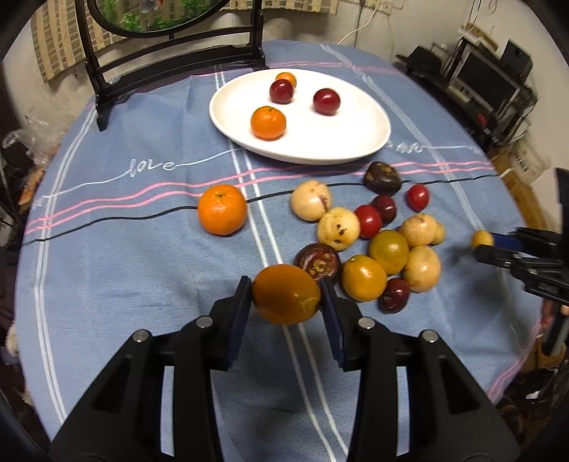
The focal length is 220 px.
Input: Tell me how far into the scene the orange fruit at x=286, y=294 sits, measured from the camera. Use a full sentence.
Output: Looking through the camera, the orange fruit at x=286, y=294 is about 0.105 meters away.
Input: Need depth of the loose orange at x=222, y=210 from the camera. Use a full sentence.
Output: The camera is separated from the loose orange at x=222, y=210 by 0.177 meters.
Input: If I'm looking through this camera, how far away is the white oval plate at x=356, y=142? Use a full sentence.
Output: The camera is separated from the white oval plate at x=356, y=142 by 0.272 meters.
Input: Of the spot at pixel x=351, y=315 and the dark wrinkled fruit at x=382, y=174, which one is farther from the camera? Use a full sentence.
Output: Given the dark wrinkled fruit at x=382, y=174 and the spot at pixel x=351, y=315, the farther one from the lens is the dark wrinkled fruit at x=382, y=174.
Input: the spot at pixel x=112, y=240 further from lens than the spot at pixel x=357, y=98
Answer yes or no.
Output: no
